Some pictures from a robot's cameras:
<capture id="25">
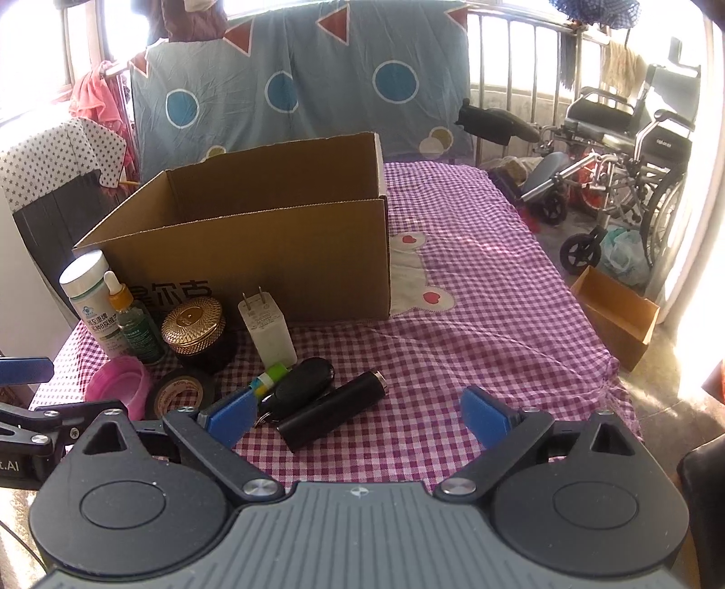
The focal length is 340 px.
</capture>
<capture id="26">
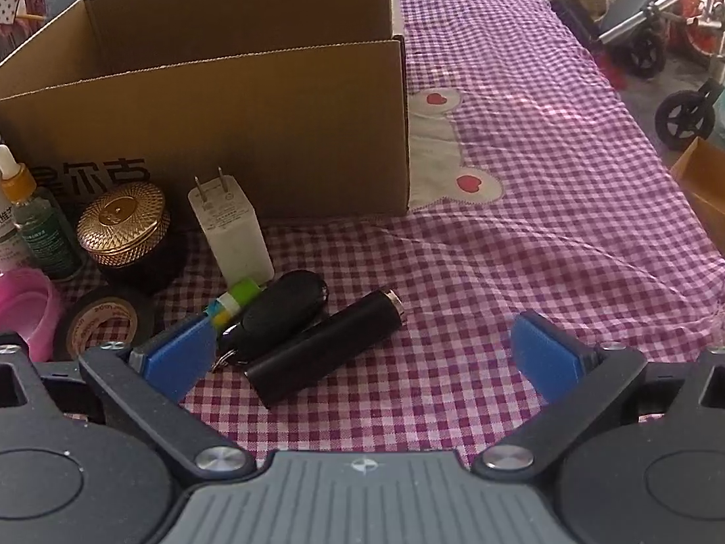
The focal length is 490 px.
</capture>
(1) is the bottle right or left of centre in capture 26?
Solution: left
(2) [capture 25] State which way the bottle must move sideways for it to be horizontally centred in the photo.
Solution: right
